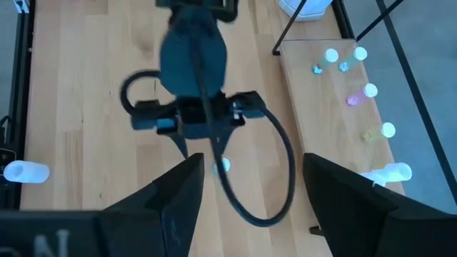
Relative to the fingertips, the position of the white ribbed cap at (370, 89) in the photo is higher.
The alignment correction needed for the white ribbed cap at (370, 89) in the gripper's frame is 265 millimeters to the right and 35 millimeters down.
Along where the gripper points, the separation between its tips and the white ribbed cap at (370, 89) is 345 millimeters.
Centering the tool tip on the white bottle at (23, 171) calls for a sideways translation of 324 millimeters to the left.
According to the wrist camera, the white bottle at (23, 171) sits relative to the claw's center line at 133 millimeters down.
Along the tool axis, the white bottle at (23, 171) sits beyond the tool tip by 206 millimeters.
